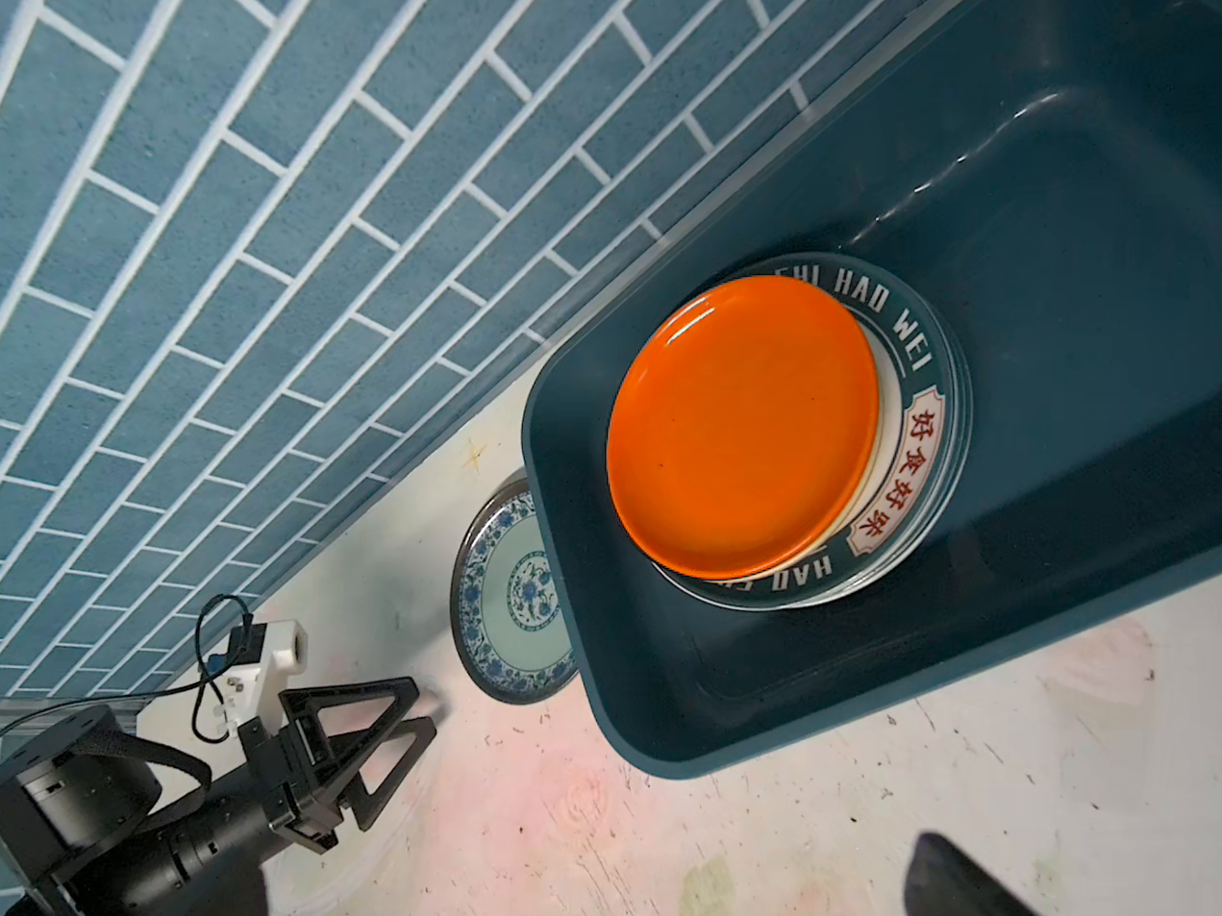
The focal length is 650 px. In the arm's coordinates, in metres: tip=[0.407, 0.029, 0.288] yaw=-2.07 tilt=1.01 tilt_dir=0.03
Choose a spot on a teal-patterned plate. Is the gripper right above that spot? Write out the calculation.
Teal-patterned plate: at (504, 593)
Going straight down, the gripper lands at: (942, 793)
Offset right in the image ≈ -0.272 m
Offset up in the image ≈ 0.124 m
Image right, in the arm's axes = (cos(yaw), sin(yaw)) = (cos(-2.07), sin(-2.07)) = (-0.479, -0.878)
Image up, in the arm's axes = (-sin(yaw), cos(yaw)) = (0.878, -0.479)
Move = offset right · image right + offset up · image up = -0.272 · (-0.479, -0.878) + 0.124 · (0.878, -0.479) = (0.239, 0.179) m
New position = tip + move = (0.407, 0.029) + (0.239, 0.179) = (0.646, 0.208) m
Distance to move = √(0.239² + 0.179²) = 0.299 m
Lined up (within 0.02 m)? 0.299 ≥ 0.02, so no
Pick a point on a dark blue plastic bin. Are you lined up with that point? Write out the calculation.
Dark blue plastic bin: at (1184, 229)
Going straight down, the gripper lands at: (942, 793)
Offset right in the image ≈ 0.137 m
Offset up in the image ≈ 0.218 m
Image right, in the arm's axes = (cos(yaw), sin(yaw)) = (cos(-2.07), sin(-2.07)) = (-0.479, -0.878)
Image up, in the arm's axes = (-sin(yaw), cos(yaw)) = (0.878, -0.479)
Move = offset right · image right + offset up · image up = 0.137 · (-0.479, -0.878) + 0.218 · (0.878, -0.479) = (0.126, -0.225) m
New position = tip + move = (0.407, 0.029) + (0.126, -0.225) = (0.533, -0.196) m
Distance to move = √(0.126² + (-0.225)²) = 0.258 m
Lined up (within 0.02 m)? 0.258 ≥ 0.02, so no
